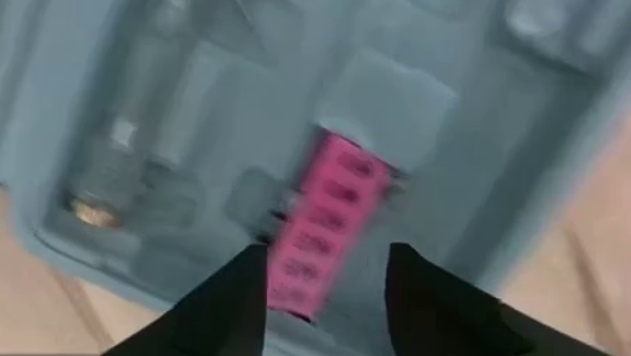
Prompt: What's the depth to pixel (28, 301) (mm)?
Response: 143mm.

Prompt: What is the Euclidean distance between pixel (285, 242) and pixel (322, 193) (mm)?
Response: 17mm.

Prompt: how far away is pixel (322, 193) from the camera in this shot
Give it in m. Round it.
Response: 0.13m.

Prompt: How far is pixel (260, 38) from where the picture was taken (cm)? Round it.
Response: 12cm.

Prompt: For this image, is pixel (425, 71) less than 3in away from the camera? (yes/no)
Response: No.

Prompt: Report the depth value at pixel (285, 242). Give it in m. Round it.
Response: 0.13m.

